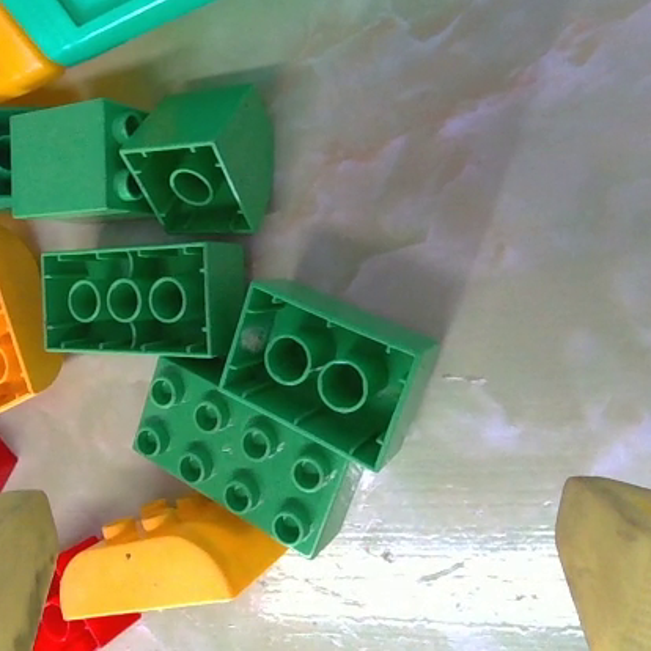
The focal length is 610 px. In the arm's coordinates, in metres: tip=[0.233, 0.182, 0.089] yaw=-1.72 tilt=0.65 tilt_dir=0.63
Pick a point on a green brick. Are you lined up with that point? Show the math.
Green brick: pixel (277, 478)
Going straight down, the gripper lands at: (441, 412)
Gap right in the picture ≈ -0.038 m
Gap up in the picture ≈ -0.017 m
Picture right, in the arm's axes = (cos(yaw), sin(yaw)) = (cos(-1.72), sin(-1.72)) = (-0.149, -0.989)
Picture up, in the arm's axes = (-sin(yaw), cos(yaw)) = (0.989, -0.149)
Move = gap right · picture right + gap up · picture up = -0.038 · (-0.149, -0.989) + (-0.017) · (0.989, -0.149) = (-0.011, 0.040) m
New position = tip + move = (0.233, 0.182) + (-0.011, 0.040) = (0.222, 0.222) m
Length of the move = √((-0.011)² + 0.040²) = 0.041 m
Lined up (within 0.02 m)? 0.041 ≥ 0.02, so no
